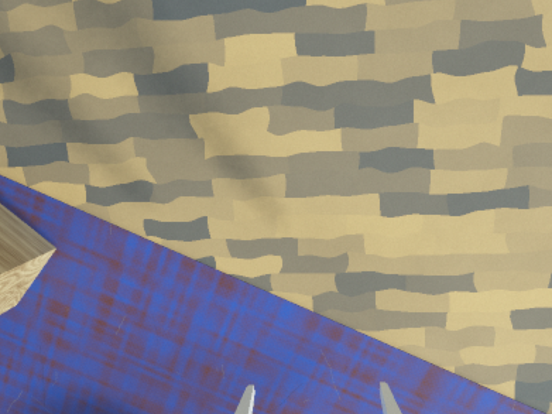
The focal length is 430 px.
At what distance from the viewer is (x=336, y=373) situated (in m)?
0.187

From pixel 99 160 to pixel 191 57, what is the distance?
58 millimetres

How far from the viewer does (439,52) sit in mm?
150

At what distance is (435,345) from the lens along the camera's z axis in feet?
0.576

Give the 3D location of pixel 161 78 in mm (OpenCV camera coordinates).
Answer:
(-43, -49, 172)

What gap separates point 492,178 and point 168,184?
0.421ft

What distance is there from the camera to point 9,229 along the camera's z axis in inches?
7.43

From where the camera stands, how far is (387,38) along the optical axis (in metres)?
0.153

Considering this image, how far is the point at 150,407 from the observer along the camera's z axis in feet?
0.690

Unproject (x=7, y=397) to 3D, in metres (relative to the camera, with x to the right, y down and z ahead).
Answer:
(-0.134, 0.096, 0.225)

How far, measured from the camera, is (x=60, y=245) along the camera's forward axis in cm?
19.8

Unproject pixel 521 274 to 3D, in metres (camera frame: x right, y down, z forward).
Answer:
(0.099, 0.027, 0.162)

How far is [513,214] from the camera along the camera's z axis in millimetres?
157

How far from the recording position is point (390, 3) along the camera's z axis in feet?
0.493
